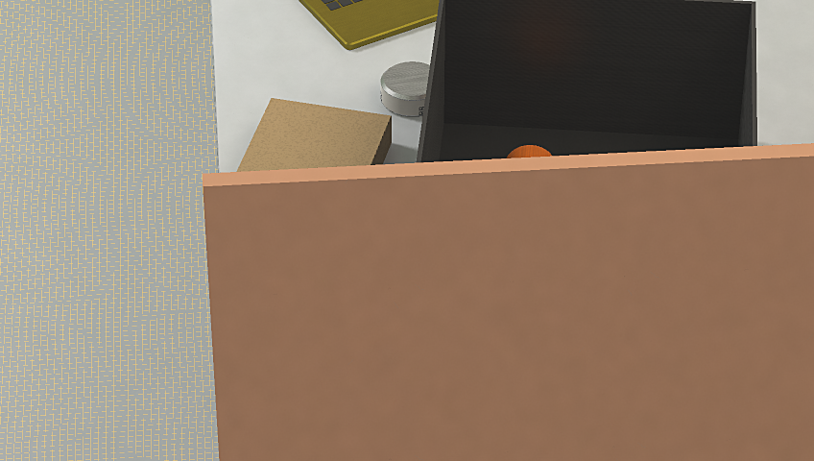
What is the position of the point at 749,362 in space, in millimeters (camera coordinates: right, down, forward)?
(351, 135, 2839)

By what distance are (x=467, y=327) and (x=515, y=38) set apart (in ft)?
2.87

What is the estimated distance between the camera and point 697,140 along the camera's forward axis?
3.65 metres

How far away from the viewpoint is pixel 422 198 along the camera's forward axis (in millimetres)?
2666

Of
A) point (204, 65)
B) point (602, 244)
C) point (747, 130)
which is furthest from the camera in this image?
point (204, 65)

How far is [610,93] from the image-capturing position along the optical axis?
11.872ft

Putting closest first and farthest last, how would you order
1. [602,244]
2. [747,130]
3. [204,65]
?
[602,244]
[747,130]
[204,65]

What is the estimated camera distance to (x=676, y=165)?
2.67 metres

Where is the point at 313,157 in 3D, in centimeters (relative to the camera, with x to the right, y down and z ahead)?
(-12.0, -9.3, 354.8)

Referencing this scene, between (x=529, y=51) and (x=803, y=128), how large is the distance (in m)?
0.39

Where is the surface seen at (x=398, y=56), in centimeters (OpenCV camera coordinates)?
(-1.1, -23.9, 379.5)

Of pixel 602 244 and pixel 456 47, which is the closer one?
pixel 602 244

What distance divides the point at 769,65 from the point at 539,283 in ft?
3.70

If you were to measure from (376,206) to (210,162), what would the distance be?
194.9 cm

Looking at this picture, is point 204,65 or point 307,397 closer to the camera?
point 307,397

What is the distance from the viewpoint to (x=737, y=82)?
141.27 inches

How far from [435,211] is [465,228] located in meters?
0.04

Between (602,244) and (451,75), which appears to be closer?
(602,244)

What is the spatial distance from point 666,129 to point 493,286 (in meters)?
0.96

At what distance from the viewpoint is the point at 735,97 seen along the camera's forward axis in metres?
3.60

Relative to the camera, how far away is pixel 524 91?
3.63 meters

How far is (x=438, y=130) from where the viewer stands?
3.56 meters

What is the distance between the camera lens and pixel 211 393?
4161mm
